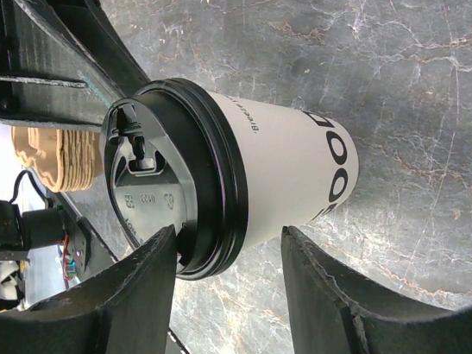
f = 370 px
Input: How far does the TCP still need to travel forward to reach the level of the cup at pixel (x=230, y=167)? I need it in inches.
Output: 0.3 in
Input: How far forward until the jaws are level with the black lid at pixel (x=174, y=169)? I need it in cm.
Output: 0.8 cm
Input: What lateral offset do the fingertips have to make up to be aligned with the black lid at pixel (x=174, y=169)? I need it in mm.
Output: left 19 mm
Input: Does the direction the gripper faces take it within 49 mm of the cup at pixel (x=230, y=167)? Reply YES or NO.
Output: YES
